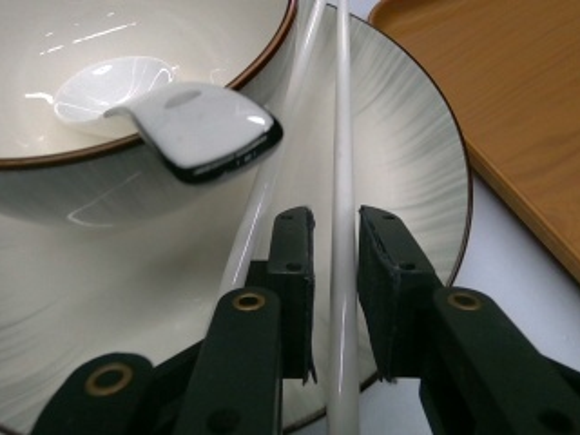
In camera coordinates, the tray located at x=564, y=127 has a depth of 16.9cm.
Looking through the camera, the bowl located at x=20, y=100 is about 12.6cm away.
From where the picture was taken, the white ceramic spoon located at x=202, y=127 is about 5.8cm away.
